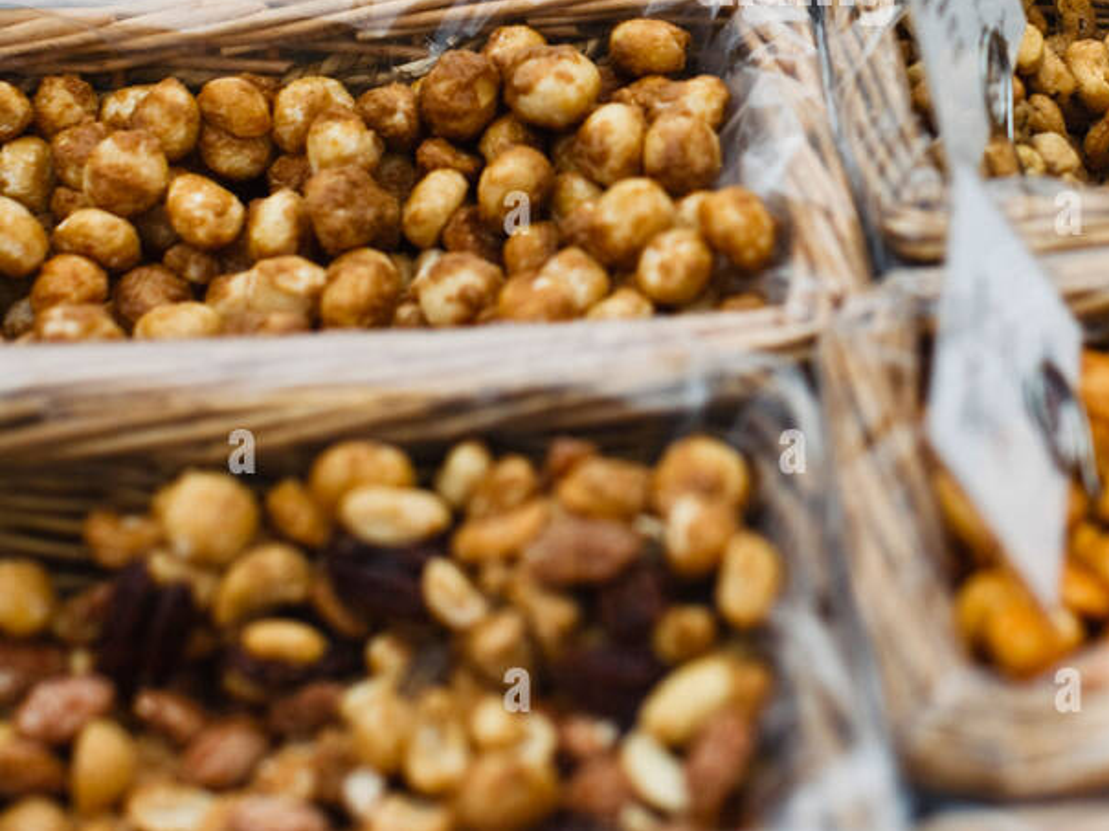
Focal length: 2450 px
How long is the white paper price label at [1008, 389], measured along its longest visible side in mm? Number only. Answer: 86
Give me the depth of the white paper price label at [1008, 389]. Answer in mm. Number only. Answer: 474
